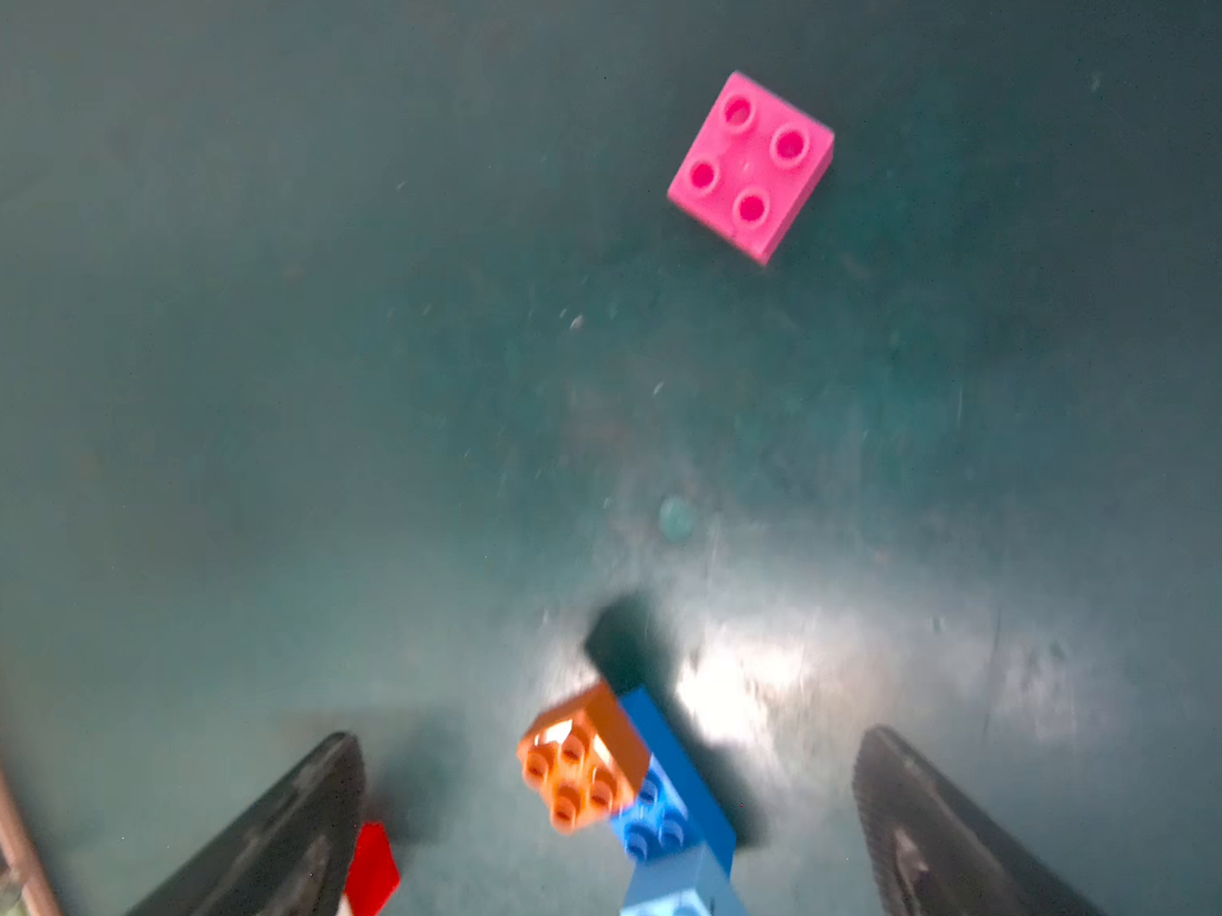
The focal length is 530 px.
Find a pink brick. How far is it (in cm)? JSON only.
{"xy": [750, 164], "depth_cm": 14.6}
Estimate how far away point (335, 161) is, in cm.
21.5
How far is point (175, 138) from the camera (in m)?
0.244
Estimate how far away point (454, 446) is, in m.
0.219
